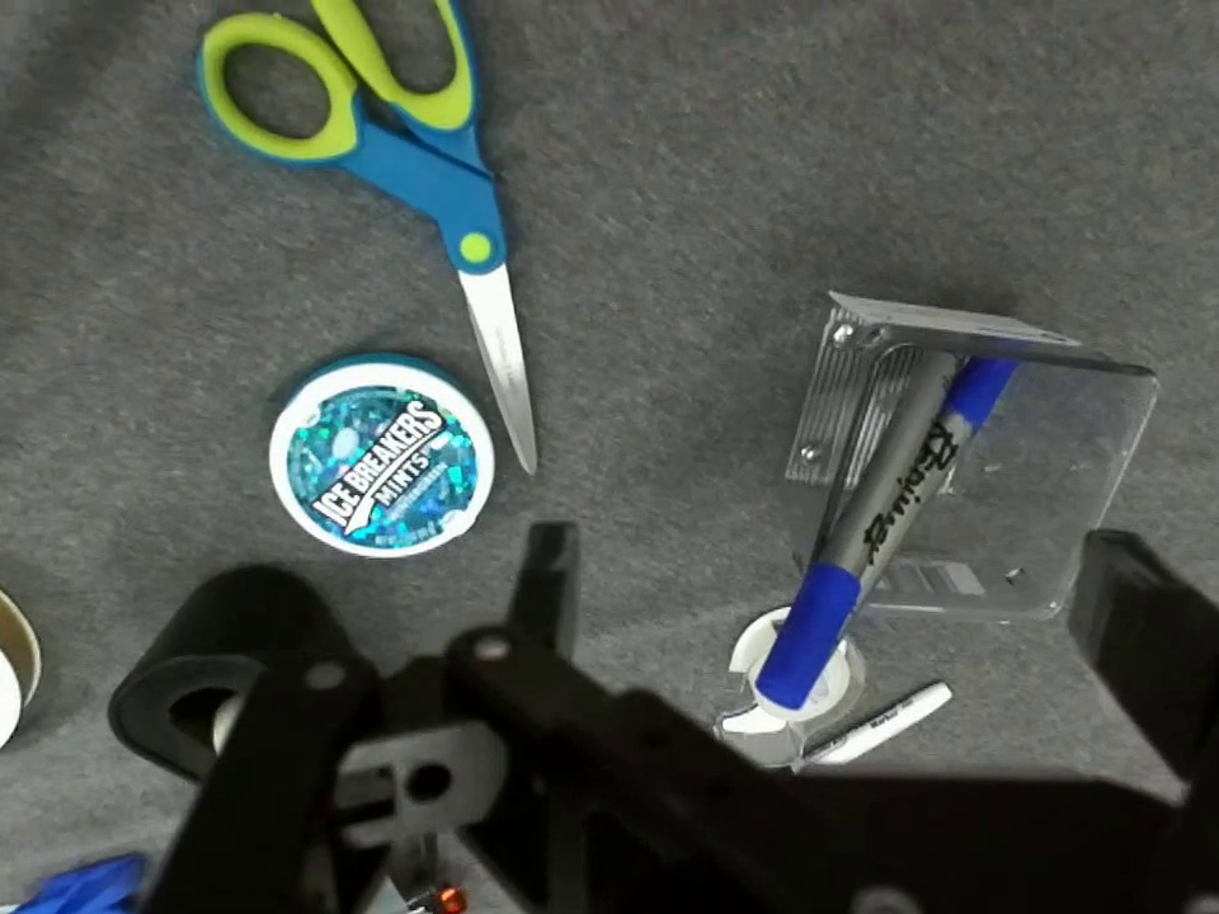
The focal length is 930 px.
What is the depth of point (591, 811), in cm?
9.2
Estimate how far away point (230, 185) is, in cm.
29.8
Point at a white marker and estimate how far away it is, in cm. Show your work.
Position in the image: (841, 750)
Opposite edges: (816, 764), (949, 689)
Size in pixels = √((949 − 816)² + (764 − 689)²) = 153 px
Real size ≈ 7.4 cm
Distance = focal length × real size / size in pixels = 930 × 7.4 / 153 = 45.0 cm
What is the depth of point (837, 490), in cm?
29.4
